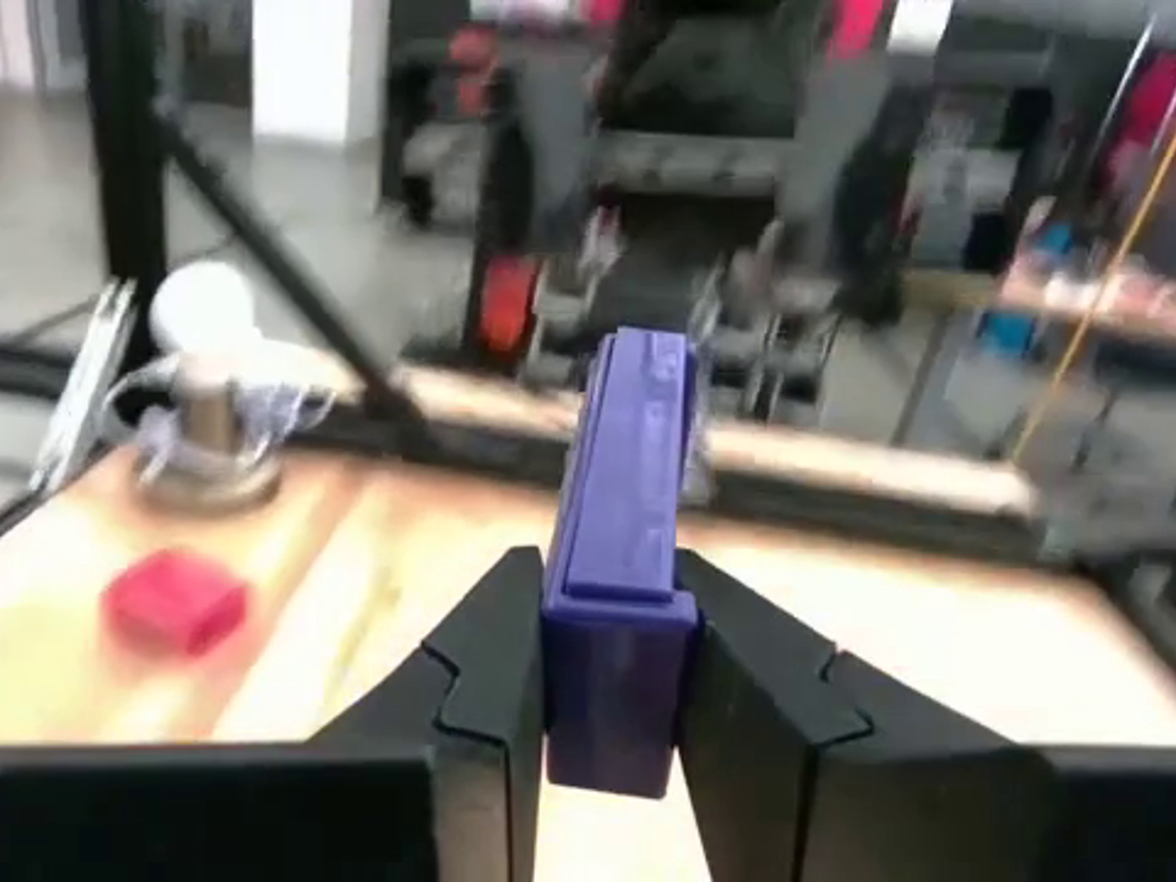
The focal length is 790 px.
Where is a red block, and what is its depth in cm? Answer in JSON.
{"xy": [172, 599], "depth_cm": 39.9}
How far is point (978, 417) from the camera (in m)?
3.121
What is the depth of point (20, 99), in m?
5.249
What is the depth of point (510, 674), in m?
0.069
